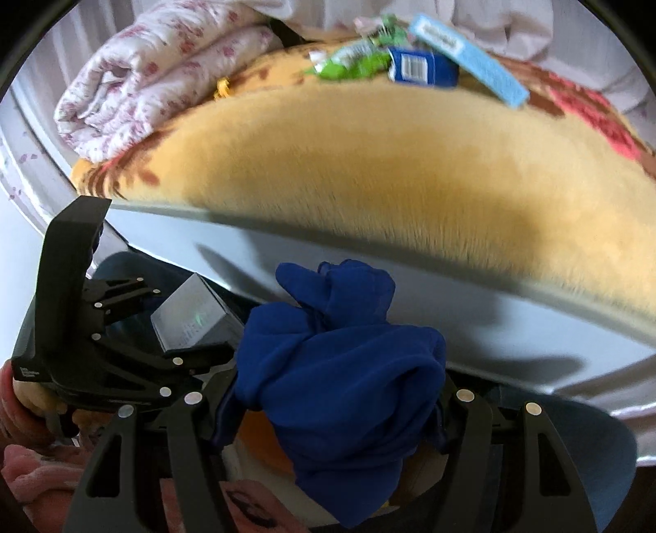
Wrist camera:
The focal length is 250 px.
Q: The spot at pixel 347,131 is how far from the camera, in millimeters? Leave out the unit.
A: 133
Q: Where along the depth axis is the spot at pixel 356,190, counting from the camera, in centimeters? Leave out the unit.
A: 13.4
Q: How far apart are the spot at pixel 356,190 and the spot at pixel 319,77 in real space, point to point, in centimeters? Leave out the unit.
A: 21.0
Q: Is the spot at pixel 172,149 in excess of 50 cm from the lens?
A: nope
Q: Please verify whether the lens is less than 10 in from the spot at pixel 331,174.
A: yep
